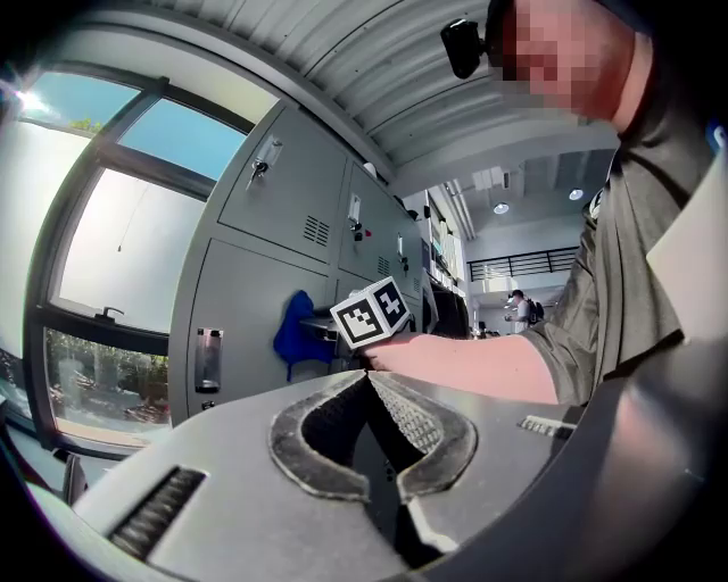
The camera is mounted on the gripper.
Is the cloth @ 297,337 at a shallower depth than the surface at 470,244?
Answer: yep
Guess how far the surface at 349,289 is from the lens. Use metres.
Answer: approx. 0.467 metres
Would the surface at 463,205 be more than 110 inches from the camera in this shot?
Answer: yep
